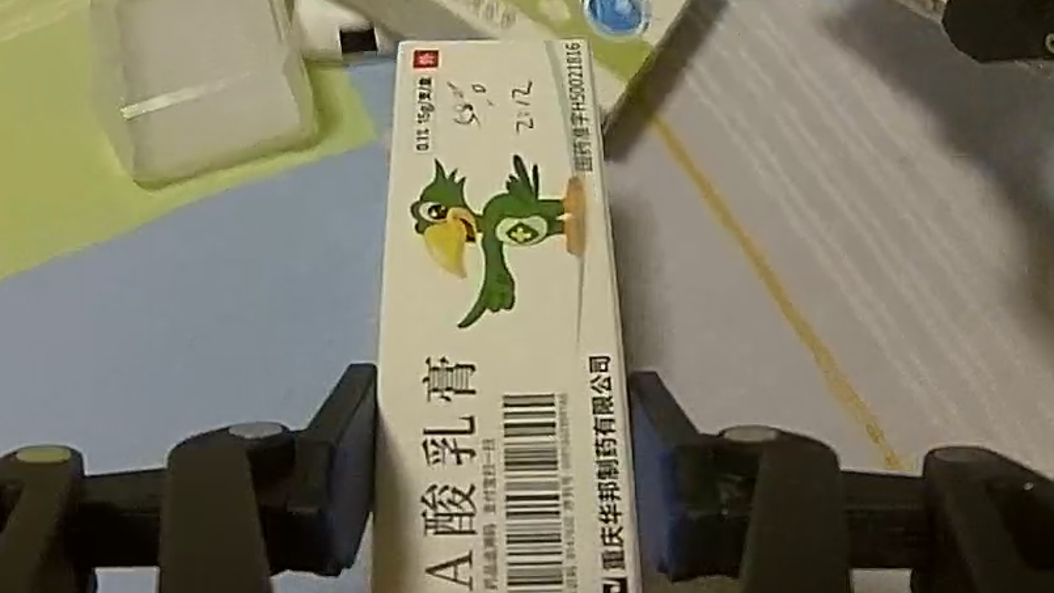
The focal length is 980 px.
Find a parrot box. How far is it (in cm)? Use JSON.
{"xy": [504, 538], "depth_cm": 12.8}
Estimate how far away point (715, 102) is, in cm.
26.7
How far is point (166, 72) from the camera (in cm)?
27.9
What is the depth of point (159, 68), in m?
0.280
